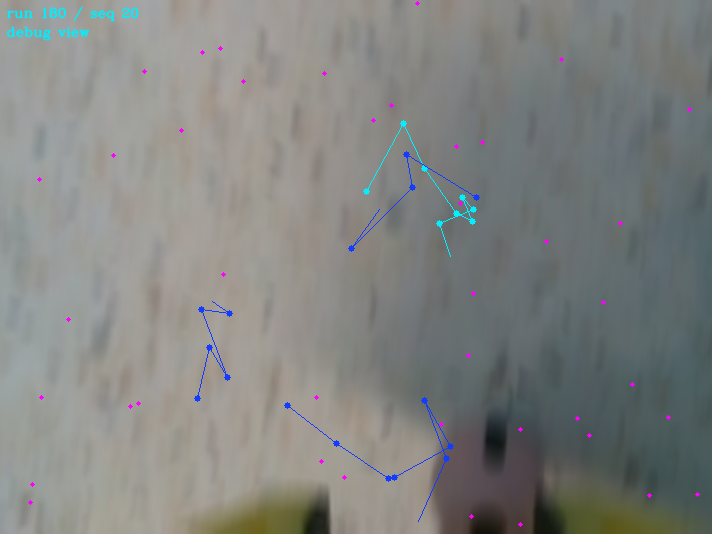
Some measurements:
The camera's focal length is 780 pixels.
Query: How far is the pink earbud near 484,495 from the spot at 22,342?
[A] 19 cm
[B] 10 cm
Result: [B] 10 cm
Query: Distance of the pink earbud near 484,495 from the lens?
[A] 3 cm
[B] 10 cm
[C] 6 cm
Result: [B] 10 cm
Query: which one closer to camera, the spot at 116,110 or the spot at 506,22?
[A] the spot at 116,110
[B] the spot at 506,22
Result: [B] the spot at 506,22
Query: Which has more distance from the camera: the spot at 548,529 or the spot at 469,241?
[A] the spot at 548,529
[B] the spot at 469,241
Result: [B] the spot at 469,241
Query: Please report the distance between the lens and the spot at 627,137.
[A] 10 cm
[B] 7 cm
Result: [A] 10 cm
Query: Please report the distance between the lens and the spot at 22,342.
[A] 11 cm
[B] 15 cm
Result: [B] 15 cm
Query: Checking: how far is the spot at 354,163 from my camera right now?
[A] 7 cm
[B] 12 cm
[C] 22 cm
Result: [B] 12 cm
